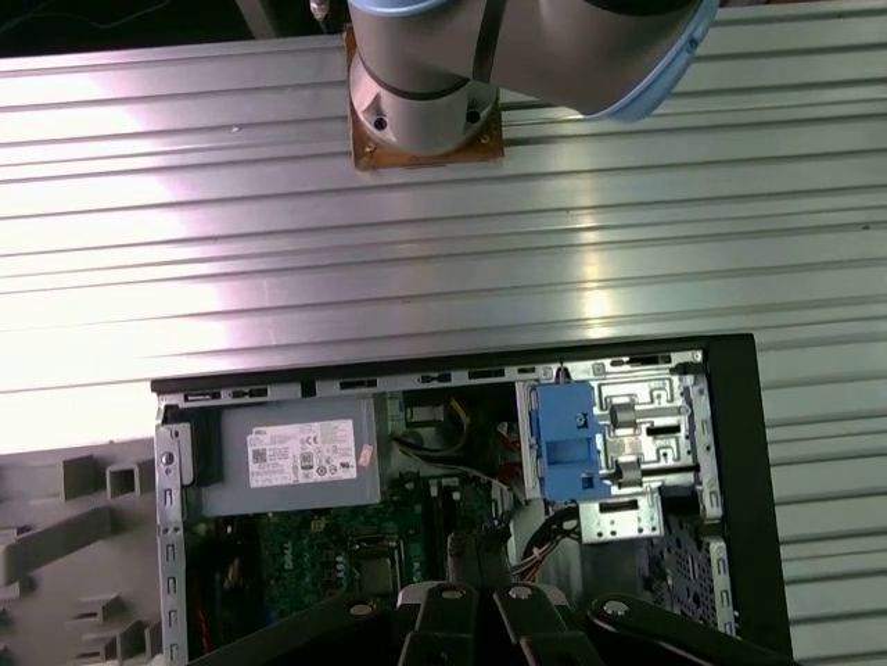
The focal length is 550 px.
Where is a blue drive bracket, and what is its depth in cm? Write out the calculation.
Pixel: (564, 426)
Edges: (559, 384), (577, 499)
Apparent size = √((577 - 559)² + (499 - 384)²) = 116 px
True size ≈ 8.2 cm
Depth = focal length · true size / apparent size = 550 · 8.2 / 116 = 38.9 cm
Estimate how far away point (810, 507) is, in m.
0.561
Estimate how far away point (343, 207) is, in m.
0.579
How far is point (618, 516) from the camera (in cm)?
39.6
